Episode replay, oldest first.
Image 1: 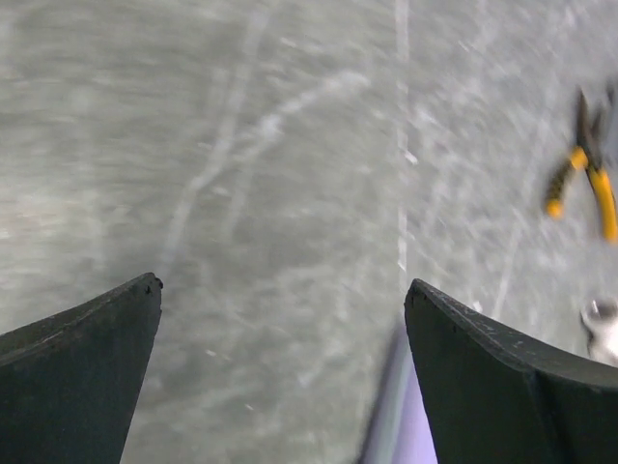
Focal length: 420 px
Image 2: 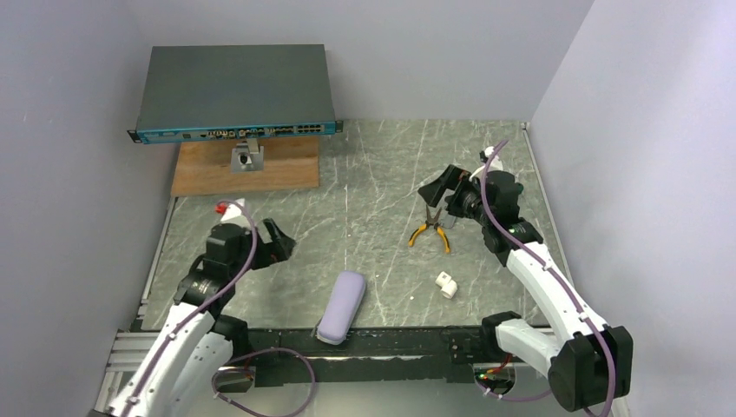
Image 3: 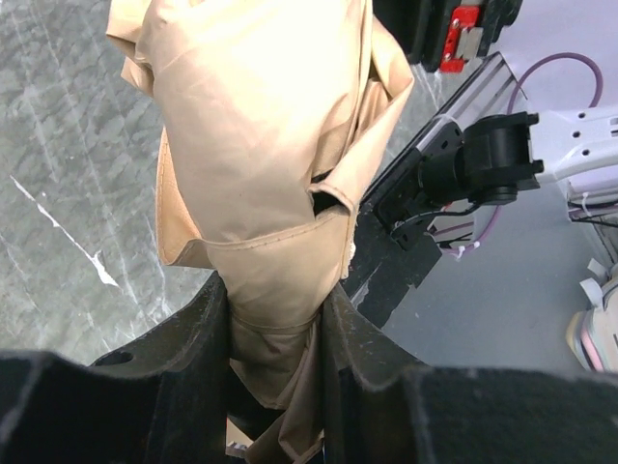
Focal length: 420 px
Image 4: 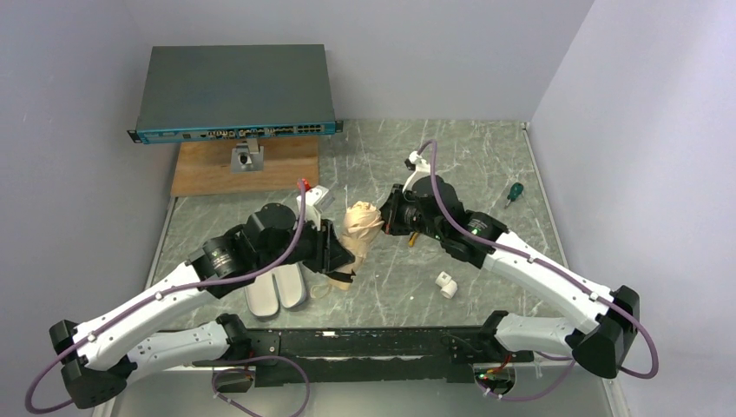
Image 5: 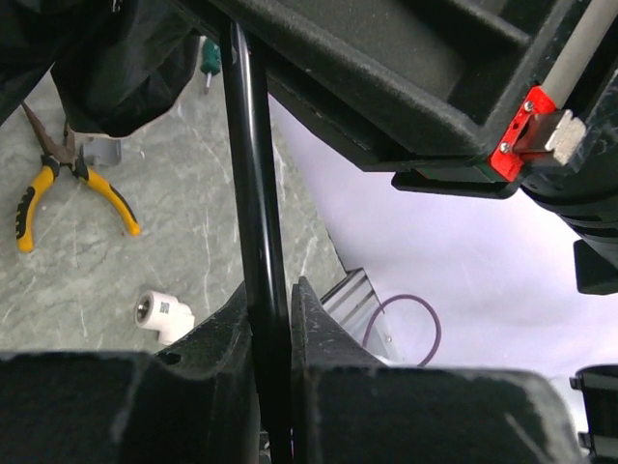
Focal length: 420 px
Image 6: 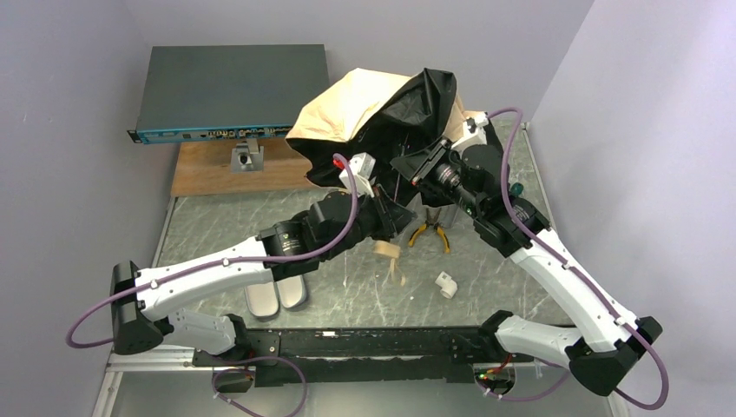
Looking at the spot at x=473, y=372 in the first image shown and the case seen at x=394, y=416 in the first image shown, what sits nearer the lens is the spot at x=473, y=372 in the first image shown.
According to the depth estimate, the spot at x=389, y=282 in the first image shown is 317 mm from the camera.
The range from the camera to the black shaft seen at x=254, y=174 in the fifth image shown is 92 mm.
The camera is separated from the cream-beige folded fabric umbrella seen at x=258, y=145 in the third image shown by 95 mm.
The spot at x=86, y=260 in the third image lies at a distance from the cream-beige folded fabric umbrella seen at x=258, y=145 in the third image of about 289 mm.
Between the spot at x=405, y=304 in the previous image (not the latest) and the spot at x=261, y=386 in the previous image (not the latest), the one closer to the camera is the spot at x=261, y=386 in the previous image (not the latest).
